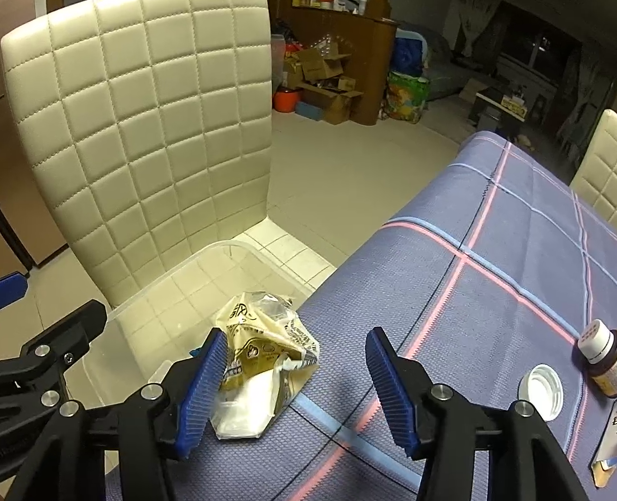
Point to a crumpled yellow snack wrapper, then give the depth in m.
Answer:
(263, 365), 0.119 m

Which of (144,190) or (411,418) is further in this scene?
(144,190)

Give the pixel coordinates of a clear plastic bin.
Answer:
(230, 244)

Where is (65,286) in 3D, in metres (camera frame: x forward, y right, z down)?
(0.951, -1.041, 0.140)

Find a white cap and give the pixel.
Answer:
[540,391]

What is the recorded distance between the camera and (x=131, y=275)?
1.483 ft

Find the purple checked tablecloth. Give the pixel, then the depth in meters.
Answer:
(489, 269), 0.211 meters

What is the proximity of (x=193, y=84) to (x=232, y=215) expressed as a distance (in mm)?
280

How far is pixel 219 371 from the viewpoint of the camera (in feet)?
0.329

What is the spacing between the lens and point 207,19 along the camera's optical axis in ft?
0.992

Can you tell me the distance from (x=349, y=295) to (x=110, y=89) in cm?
36.6

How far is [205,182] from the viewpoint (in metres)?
0.474

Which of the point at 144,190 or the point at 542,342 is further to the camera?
the point at 144,190

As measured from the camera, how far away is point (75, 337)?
0.305 ft

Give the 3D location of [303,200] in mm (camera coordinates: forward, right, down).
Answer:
(1462, -25, -247)

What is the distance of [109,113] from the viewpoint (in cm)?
28.5

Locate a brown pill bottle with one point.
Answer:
[610, 360]

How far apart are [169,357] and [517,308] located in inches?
18.04

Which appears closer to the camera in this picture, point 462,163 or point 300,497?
point 300,497

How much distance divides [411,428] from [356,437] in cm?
7.6

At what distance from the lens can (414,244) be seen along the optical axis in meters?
0.219

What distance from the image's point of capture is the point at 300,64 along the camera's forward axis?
1895 mm
